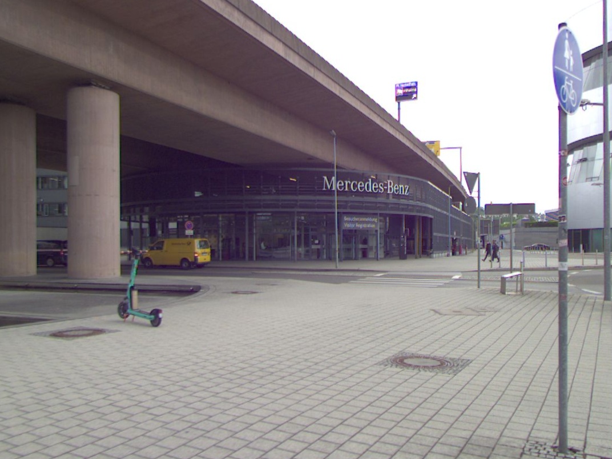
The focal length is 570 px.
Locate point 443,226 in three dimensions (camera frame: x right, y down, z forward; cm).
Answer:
(1561, -36, 6372)

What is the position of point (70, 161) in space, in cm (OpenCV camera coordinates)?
(-920, -254, 2243)

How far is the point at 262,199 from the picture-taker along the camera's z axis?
4440 centimetres

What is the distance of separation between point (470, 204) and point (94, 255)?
1429 centimetres

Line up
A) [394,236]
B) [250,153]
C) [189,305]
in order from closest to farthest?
[189,305]
[250,153]
[394,236]

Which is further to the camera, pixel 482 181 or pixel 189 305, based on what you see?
pixel 482 181

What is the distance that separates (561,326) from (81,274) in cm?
1818

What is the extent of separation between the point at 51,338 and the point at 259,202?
119 ft

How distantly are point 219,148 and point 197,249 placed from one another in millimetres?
7095

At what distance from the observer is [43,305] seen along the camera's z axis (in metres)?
12.1

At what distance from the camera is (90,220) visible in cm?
2224

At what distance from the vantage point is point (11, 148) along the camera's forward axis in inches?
963

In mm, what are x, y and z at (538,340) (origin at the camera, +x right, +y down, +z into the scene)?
(3442, 1583, 8290)

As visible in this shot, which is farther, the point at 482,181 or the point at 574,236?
the point at 482,181

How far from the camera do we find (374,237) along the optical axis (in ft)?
175

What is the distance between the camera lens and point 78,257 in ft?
72.9

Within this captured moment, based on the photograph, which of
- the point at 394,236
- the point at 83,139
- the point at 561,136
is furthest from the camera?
the point at 394,236

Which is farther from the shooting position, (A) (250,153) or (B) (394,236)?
(B) (394,236)

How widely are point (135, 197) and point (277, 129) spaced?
18266 millimetres

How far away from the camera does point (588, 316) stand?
1068 centimetres

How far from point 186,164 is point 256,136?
64.9 feet

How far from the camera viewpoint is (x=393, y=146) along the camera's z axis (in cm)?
5424

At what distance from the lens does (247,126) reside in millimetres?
32780
